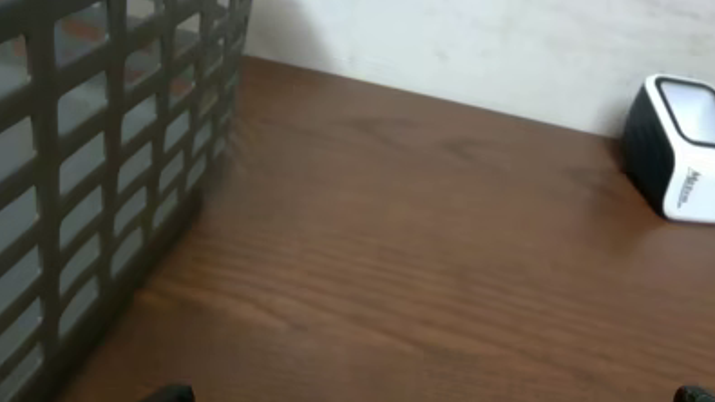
600 mm — is the surface at (223, 200) closer than that to the camera? Write 1 for yes and 0 for no. 1
Which has more distance from the camera: the surface at (422, 332) or the surface at (352, 109)? surface at (352, 109)
When you look at this photo, can you tell me which of the two, the surface at (38, 334) or the surface at (218, 136), is positioned farther away from the camera that took it? surface at (218, 136)
how far is the surface at (38, 334) from the surface at (131, 315) in real life
Use millimetres. Digits only. 97
Need the farther of the surface at (516, 162) and the surface at (131, 315) from the camera. surface at (516, 162)
Distance of the surface at (422, 332) relative to the surface at (352, 109) in millimetres? Digits only. 274
Give me the direct distance from the surface at (223, 200) to the surface at (516, 162). Use millimetres. Digits only. 262
